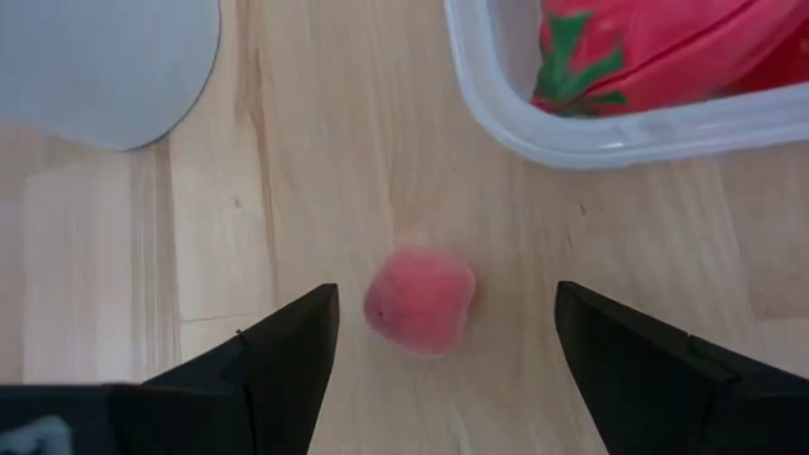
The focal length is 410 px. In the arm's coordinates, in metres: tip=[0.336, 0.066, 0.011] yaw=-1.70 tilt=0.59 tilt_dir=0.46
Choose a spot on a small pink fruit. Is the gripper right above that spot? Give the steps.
Small pink fruit: pixel (420, 300)
Where the gripper would land: (444, 299)
Offset right in the picture ≈ -0.005 m
Offset up in the picture ≈ -0.001 m
Picture right, in the arm's axes = (cos(yaw), sin(yaw)) = (cos(-1.70), sin(-1.70)) = (-0.129, -0.992)
Picture up, in the arm's axes = (-sin(yaw), cos(yaw)) = (0.992, -0.129)
Move = offset right × picture right + offset up × picture up = -0.005 × (-0.129, -0.992) + (-0.001) × (0.992, -0.129) = (0.000, 0.005) m
New position = tip + move = (0.336, 0.066) + (0.000, 0.005) = (0.336, 0.071) m
Length of the move = √(0.000² + 0.005²) = 0.005 m
Lined up (within 0.02 m)? 0.005 < 0.02, so yes
